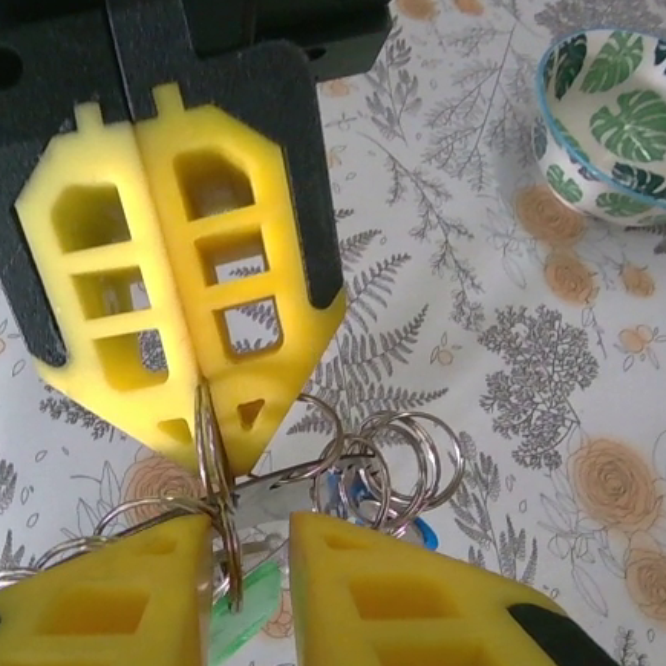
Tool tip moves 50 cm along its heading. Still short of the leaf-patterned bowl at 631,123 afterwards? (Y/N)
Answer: N
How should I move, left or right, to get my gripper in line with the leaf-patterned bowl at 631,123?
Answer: In the photo, the leaf-patterned bowl at 631,123 is found to the right of the gripper.
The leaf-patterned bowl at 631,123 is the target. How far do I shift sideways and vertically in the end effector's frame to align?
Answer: Aligning the claw with the leaf-patterned bowl at 631,123 in the gripper's frame takes 22.5 cm right and 2.7 cm up.
